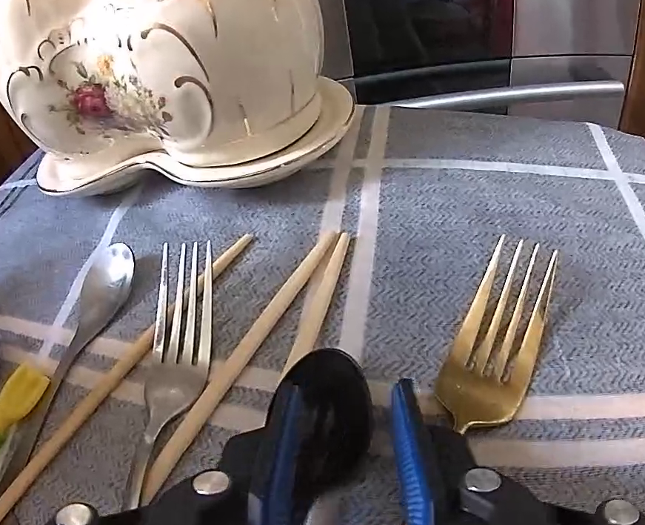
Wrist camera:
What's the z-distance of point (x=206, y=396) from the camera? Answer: About 13.9 centimetres.
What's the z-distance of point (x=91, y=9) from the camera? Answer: About 15.0 centimetres.
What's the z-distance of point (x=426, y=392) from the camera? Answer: About 12.8 centimetres.
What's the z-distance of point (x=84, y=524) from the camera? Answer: About 6.1 centimetres.
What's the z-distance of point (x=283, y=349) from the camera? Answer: About 14.8 centimetres.
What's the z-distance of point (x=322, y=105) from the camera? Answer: About 20.8 centimetres.
